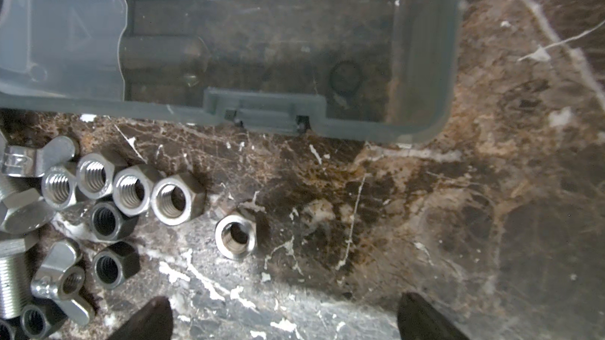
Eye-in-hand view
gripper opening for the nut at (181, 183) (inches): 1
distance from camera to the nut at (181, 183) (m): 0.13
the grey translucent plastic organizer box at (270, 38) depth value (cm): 13
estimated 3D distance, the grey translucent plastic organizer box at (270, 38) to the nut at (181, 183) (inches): 3
